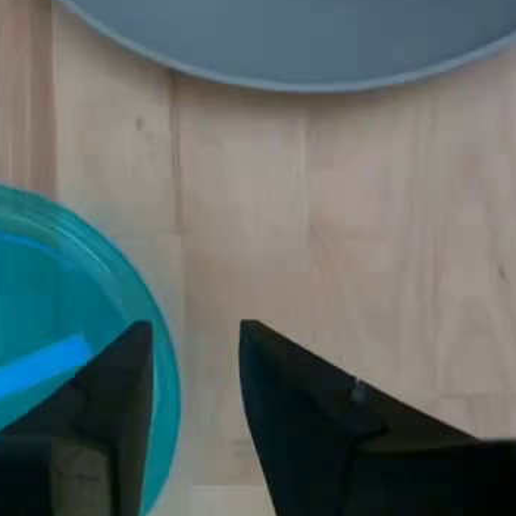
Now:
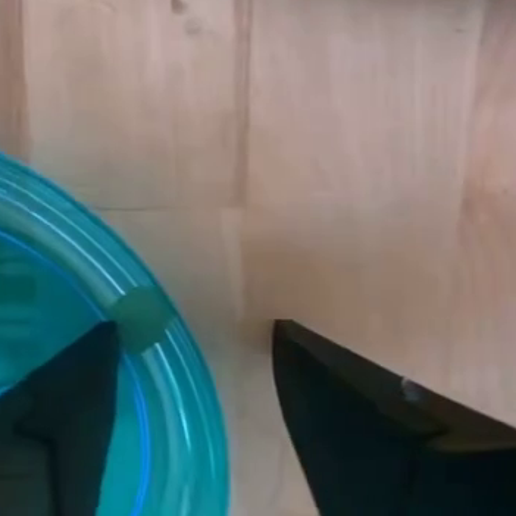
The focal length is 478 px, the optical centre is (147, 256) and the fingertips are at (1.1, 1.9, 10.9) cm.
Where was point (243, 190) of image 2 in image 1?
[180, 224]
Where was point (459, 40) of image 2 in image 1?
[293, 138]
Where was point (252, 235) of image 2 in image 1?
[188, 250]
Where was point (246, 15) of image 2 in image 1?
[176, 129]
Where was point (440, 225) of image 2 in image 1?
[296, 241]
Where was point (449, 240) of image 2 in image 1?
[302, 249]
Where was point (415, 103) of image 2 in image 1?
[274, 173]
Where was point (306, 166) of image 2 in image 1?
[216, 209]
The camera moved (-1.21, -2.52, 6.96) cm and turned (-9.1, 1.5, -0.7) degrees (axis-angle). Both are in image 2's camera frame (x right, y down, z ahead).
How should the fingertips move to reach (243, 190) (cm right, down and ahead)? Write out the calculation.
Same point in image 1: (180, 224)
Lens distortion: small
Without the rotation = (180, 224) rotated by (9.1, -1.5, 0.7) degrees = (169, 147)
Parallax in x = 169 - 243 = -74 px
Pixels from centre = 169 - 147 = 22 px
Depth = (focal length * move right - pixels from centre * move ahead) / parallax = (478 * (-1.21) - 22 * 6.96) / (-74) = (-578.38 - 153.12) / (-74) = -731.5 / (-74) = 9.9 cm
Right of the camera = (x - centre x) * depth / focal length = (243 - 147) * 9.9 / 478 = 2.0 cm
Down from the camera = (y - centre y) * depth / focal length = (190 - 256) * 9.9 / 478 = -1.4 cm
From the fingertips = (right, down, depth) - fingertips = (2.0, -1.4, 9.9) - (1.1, 1.9, 10.9) = (0.9, -3.3, -1.0) cm
Is that point where the fingertips would close? no
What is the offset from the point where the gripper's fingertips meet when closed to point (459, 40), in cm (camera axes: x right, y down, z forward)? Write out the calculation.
Same point in image 1: (293, 138)
Lens distortion: small
Without the rotation = (293, 138) rotated by (9.1, -1.5, 0.7) degrees = (289, 57)
Parallax in x = 289 - 459 = -170 px
Pixels from centre = 289 - 147 = 142 px
Depth = (focal length * move right - pixels from centre * move ahead) / parallax = (478 * (-1.21) - 142 * 6.96) / (-170) = (-578.38 - 988.32) / (-170) = -1566.7 / (-170) = 9.2 cm
Right of the camera = (x - centre x) * depth / focal length = (459 - 147) * 9.2 / 478 = 6.0 cm
Down from the camera = (y - centre y) * depth / focal length = (40 - 256) * 9.2 / 478 = -4.2 cm
From the fingertips = (right, down, depth) - fingertips = (6.0, -4.2, 9.2) - (1.1, 1.9, 10.9) = (4.9, -6.1, -1.7) cm
Is that point where the fingertips would close? no
